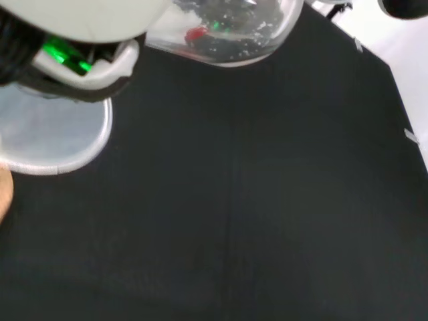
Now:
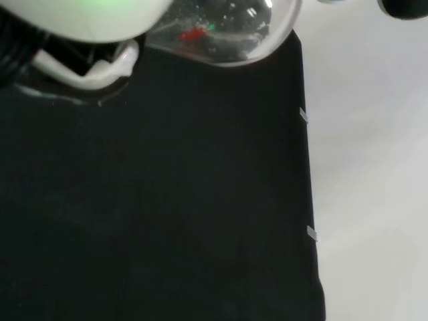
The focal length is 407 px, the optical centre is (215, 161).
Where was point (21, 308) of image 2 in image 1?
out of view
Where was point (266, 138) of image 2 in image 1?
[368, 171]
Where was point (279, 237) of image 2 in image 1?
[413, 280]
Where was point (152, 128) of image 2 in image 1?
[227, 188]
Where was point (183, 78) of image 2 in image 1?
[253, 132]
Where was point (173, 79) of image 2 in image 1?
[242, 135]
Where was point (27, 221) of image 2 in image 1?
[106, 305]
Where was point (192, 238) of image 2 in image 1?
[296, 297]
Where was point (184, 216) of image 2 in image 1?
[281, 274]
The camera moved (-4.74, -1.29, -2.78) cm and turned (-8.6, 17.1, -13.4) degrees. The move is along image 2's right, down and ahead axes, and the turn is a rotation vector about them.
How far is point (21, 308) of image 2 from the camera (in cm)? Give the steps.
Match in image 1: out of view, so can't triangulate
Depth ≈ 29.0 cm
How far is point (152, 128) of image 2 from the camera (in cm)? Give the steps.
Match in image 1: (227, 188)
Lens distortion: small
Corrected for the turn = (227, 188) rotated by (8.6, -17.1, 13.4) degrees = (104, 114)
Parallax in x = 104 − 152 = -48 px
Pixels from centre = 104 − 215 = -111 px
Depth = (focal length × move right − pixels from centre × move ahead) ÷ parallax = (407 × (-4.74) − (-111) × (-2.78)) ÷ (-48) = (-1929.18 − 308.58) ÷ (-48) = -2237.76 ÷ (-48) = 46.6 cm
